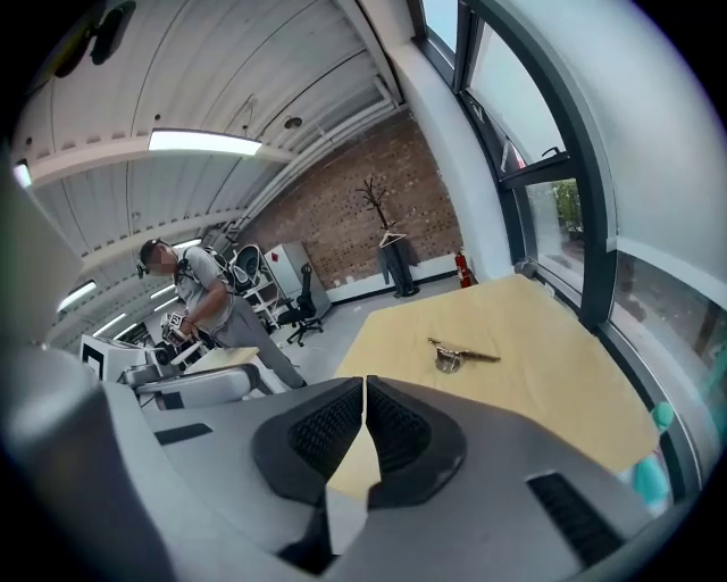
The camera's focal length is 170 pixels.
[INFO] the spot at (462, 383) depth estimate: 10.8in
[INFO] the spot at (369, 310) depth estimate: 103.2in
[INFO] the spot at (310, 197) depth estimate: 107.9in
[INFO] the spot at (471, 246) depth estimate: 65.6in
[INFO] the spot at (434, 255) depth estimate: 98.8in
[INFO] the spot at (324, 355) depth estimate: 76.6in
